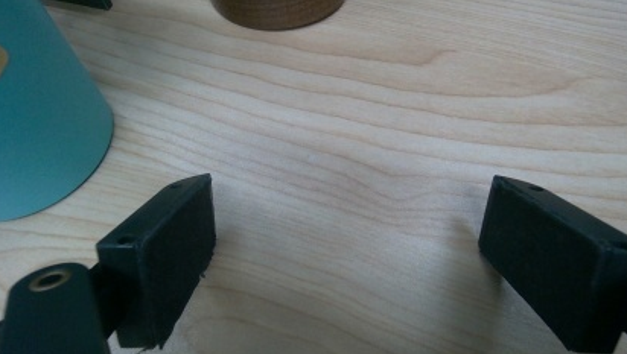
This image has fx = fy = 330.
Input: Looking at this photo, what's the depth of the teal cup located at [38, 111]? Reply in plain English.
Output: Roughly 0.091 m from the viewpoint.
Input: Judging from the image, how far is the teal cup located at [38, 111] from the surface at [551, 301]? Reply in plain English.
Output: About 0.134 m apart.
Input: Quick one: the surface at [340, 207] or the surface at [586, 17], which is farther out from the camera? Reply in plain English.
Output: The surface at [586, 17] is further away.
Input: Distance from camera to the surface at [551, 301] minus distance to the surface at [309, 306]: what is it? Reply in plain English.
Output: -0.026 m, approximately.
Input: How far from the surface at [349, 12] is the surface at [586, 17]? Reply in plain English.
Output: It's about 0.107 m.
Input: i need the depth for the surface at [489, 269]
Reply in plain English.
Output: That's 0.097 m.
